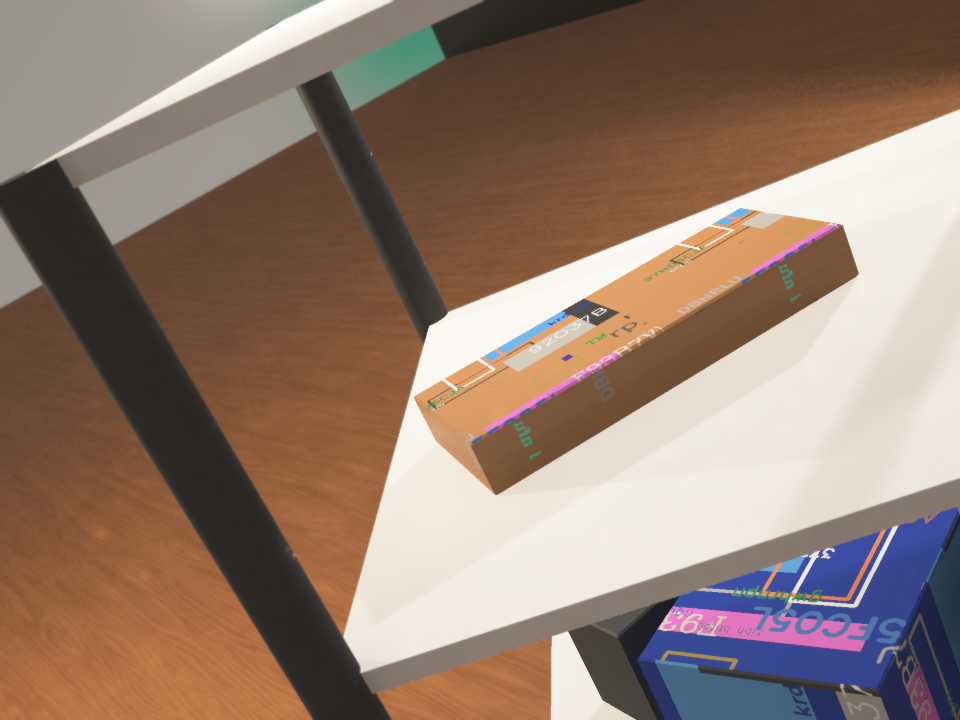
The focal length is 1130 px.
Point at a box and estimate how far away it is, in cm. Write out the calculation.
Location: (632, 342)
Opposite edges: (447, 450), (838, 224)
Size in the image = √((838 - 447)² + (450 - 224)²) = 452 px
Actual size ≈ 15.2 cm
Depth = focal length × actual size / size in the image = 1130 × 15.2 / 452 = 38.0 cm
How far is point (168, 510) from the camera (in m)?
1.807
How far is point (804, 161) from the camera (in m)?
1.993
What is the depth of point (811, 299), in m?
0.383
